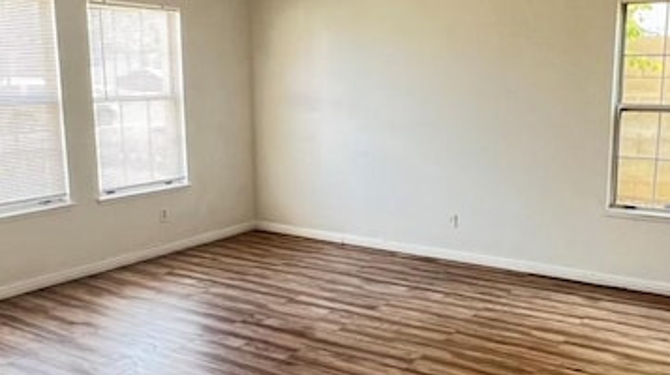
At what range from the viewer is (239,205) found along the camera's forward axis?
6.72 metres

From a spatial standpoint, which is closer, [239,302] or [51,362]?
[51,362]

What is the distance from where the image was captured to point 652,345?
3.71m

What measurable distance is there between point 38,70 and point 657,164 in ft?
14.6

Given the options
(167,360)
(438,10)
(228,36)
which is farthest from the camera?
(228,36)

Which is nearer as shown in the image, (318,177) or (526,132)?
(526,132)

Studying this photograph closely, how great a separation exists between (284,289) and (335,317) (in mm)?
706

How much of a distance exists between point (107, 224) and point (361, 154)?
7.20 ft

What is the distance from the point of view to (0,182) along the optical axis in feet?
15.7

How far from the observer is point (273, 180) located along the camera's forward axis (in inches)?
264

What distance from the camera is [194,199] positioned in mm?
6236

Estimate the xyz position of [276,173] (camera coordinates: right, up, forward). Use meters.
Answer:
(-0.56, 0.14, 6.66)

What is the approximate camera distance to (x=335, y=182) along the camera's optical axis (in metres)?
6.24

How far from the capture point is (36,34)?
4861 millimetres

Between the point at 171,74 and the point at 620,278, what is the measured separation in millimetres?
4062

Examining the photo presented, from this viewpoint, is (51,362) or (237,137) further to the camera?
(237,137)

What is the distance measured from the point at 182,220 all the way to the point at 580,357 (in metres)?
3.80

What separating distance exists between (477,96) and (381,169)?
113 cm

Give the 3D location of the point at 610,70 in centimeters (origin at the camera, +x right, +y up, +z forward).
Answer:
(195, 83, 459)

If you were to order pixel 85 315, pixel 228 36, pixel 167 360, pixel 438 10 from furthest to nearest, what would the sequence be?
pixel 228 36 → pixel 438 10 → pixel 85 315 → pixel 167 360

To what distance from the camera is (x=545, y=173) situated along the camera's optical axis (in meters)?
4.99

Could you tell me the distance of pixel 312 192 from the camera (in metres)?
6.43

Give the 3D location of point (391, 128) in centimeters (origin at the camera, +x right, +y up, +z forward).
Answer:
(50, 51, 578)
